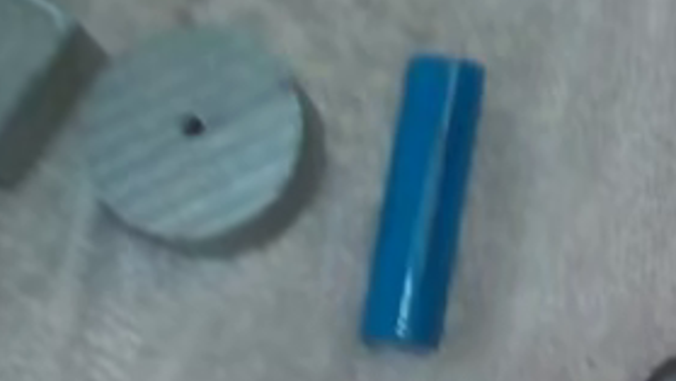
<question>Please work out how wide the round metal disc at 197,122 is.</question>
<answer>About 5.0 cm across.</answer>
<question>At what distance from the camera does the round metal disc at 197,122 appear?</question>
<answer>Approximately 32.1 cm.</answer>
